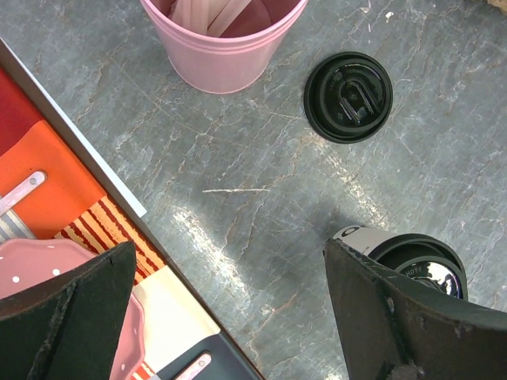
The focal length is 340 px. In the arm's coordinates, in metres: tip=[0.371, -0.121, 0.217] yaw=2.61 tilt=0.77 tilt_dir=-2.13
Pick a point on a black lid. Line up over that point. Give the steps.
Black lid: pixel (348, 90)
Where the gripper would land: (227, 198)
Offset right in the picture: about 0.118 m
Offset up in the picture: about 0.105 m
Picture right, in the arm's axes = (cos(yaw), sin(yaw)) = (cos(2.61), sin(2.61)) = (-0.862, 0.507)
Picture up, in the arm's axes = (-sin(yaw), cos(yaw)) = (-0.507, -0.862)
Move = offset right * picture right + offset up * picture up = 0.118 * (-0.862, 0.507) + 0.105 * (-0.507, -0.862) = (-0.155, -0.031) m
Goal = tip + move = (0.371, -0.121) + (-0.155, -0.031) = (0.216, -0.152) m
Distance to move = sqrt((-0.155)^2 + (-0.031)^2) = 0.158 m
Already lined up (within 0.02 m)? 0.158 >= 0.02, so no
